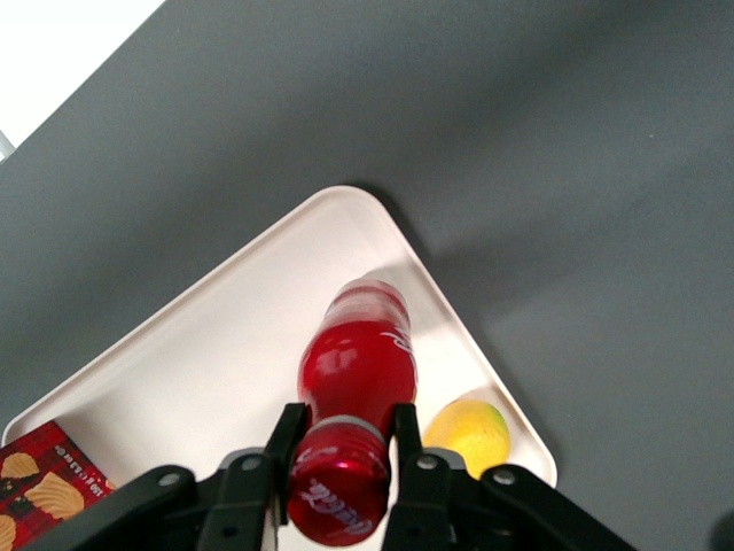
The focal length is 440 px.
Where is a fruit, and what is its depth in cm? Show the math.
Pixel: (470, 427)
Opposite edges: (438, 413), (507, 457)
Size in pixels = sqrt((507 - 438)**2 + (457 - 413)**2) = 82 px
Actual size ~ 4.9 cm
Distance from the camera = focal length * actual size / size in pixels = 440 * 4.9 / 82 = 26.3 cm
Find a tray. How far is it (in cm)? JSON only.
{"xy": [197, 385], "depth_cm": 33.0}
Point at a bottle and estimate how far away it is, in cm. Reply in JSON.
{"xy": [358, 366], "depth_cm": 15.8}
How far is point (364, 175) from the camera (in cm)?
29.0
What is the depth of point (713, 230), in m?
0.27
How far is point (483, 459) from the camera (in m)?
0.26
